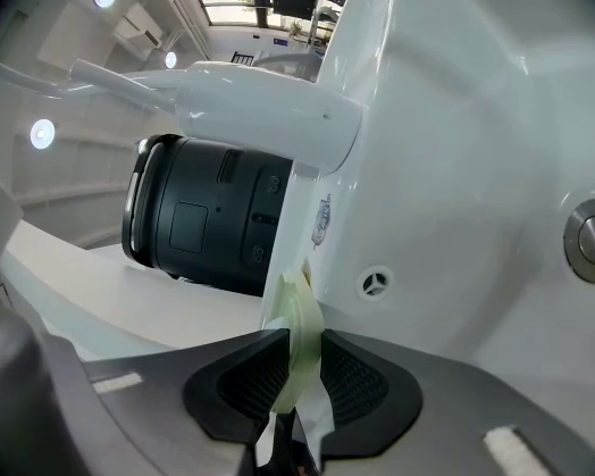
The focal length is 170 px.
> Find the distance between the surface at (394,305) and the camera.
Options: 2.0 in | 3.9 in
3.9 in
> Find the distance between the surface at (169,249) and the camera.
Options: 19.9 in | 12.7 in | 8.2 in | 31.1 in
19.9 in
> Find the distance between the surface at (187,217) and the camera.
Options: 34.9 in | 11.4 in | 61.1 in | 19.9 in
19.9 in
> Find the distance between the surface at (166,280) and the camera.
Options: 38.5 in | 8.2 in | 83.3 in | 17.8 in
17.8 in
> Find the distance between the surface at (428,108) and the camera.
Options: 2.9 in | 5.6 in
2.9 in
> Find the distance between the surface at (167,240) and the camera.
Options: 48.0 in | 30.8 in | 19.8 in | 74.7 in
19.8 in
